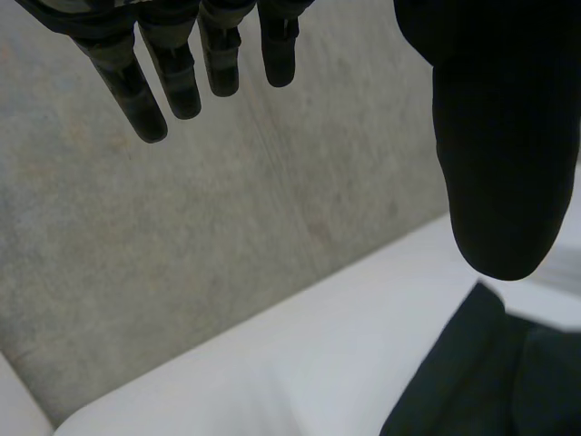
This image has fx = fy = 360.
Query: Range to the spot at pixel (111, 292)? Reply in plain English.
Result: Its depth is about 0.646m.
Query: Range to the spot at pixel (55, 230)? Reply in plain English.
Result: Its depth is about 0.606m.
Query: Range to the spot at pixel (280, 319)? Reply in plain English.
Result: Its depth is about 0.685m.
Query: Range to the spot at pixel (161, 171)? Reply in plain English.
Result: Its depth is about 0.647m.
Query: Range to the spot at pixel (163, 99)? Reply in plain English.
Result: Its depth is about 0.633m.
